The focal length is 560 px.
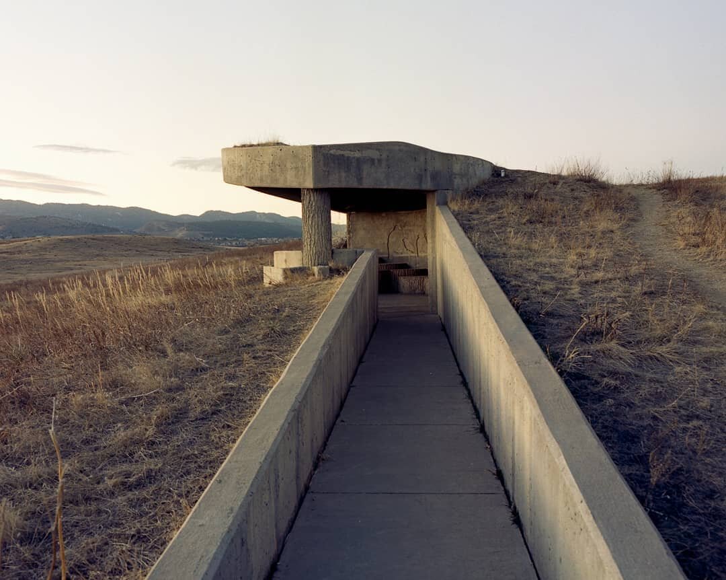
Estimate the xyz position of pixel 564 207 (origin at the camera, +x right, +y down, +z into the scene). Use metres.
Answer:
(4.31, -1.76, 11.97)

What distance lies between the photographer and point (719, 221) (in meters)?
10.1

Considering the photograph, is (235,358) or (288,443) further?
(235,358)

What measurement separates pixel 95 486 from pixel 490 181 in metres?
12.4

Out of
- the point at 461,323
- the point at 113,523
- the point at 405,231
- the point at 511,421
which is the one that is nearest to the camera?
the point at 113,523

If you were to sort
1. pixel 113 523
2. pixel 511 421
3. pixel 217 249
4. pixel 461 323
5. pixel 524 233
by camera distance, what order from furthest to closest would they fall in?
pixel 217 249, pixel 524 233, pixel 461 323, pixel 511 421, pixel 113 523

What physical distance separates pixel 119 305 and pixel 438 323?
17.3 ft

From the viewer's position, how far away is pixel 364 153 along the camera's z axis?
10.9m

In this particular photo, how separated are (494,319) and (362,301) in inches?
129

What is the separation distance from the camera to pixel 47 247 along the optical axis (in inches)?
1554

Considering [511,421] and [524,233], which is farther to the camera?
[524,233]

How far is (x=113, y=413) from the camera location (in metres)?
4.72

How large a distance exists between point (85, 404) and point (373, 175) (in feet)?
24.1

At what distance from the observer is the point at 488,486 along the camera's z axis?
4.14 metres

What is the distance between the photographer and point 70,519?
3.14m

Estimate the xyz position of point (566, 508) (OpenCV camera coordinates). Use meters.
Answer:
(1.00, 1.08, 2.76)

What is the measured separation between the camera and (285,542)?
136 inches

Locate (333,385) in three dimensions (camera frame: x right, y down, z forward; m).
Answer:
(-0.29, 0.91, 5.33)

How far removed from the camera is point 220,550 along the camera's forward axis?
245 cm

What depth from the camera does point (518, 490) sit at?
3705 millimetres

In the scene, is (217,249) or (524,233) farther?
(217,249)

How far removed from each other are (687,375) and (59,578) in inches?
178

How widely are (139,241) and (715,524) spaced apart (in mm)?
52177
